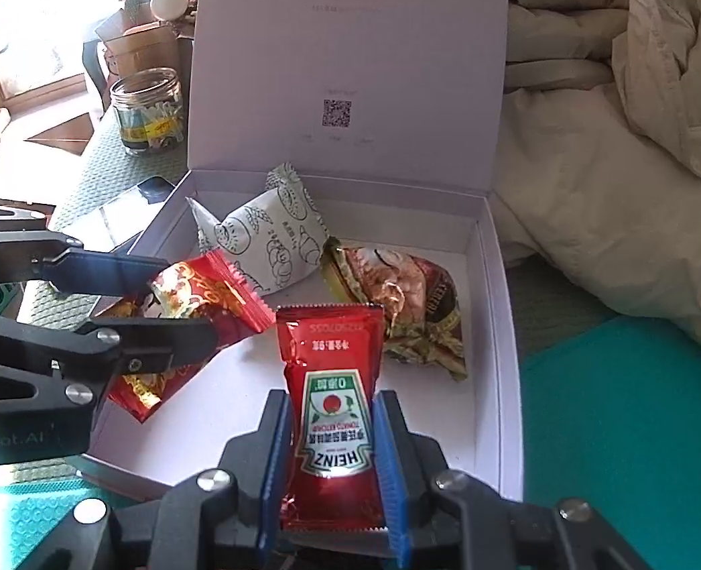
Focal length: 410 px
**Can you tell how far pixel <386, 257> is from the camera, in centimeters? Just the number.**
22.6

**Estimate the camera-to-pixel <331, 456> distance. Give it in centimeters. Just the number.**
11.2

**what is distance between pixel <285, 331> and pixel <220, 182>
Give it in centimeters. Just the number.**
19.9

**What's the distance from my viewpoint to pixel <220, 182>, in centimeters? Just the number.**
29.5

